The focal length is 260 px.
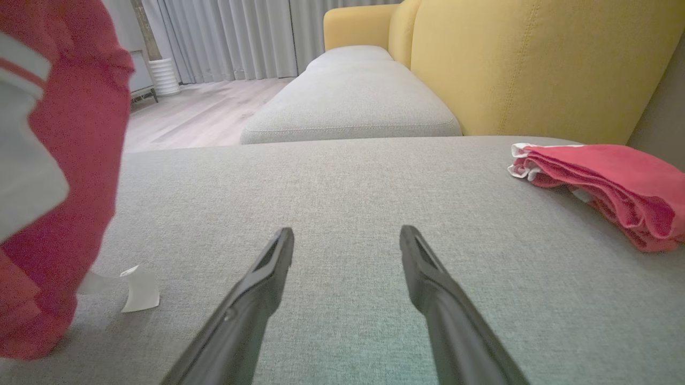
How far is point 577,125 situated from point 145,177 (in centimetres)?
75.8

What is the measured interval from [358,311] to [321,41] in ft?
12.44

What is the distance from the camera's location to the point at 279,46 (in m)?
3.31

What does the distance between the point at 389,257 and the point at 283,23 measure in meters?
3.85

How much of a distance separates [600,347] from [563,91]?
526mm

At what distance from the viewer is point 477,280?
186 millimetres

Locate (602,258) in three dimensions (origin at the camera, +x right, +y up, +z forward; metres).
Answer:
(0.200, -0.035, 0.196)

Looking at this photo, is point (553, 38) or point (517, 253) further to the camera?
point (553, 38)

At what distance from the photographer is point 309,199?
268mm

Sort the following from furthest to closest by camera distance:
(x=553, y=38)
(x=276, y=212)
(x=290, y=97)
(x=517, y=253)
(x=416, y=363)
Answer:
1. (x=290, y=97)
2. (x=553, y=38)
3. (x=276, y=212)
4. (x=517, y=253)
5. (x=416, y=363)

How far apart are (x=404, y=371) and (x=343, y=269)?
3.03 inches

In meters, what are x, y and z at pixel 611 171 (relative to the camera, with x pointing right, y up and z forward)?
(0.216, 0.034, 0.203)

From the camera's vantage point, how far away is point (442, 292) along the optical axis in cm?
7.6

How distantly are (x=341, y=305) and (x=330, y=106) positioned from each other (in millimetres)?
609

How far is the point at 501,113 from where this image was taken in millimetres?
537

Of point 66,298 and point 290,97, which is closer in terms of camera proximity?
point 66,298

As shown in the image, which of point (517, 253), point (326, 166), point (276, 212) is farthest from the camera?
point (326, 166)

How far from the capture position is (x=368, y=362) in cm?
15.0

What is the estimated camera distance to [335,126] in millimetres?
623

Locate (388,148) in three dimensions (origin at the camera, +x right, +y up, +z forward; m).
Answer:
(0.065, 0.093, 0.377)

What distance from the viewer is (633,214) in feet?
0.62

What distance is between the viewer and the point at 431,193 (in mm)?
270

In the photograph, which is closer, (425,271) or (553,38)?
(425,271)
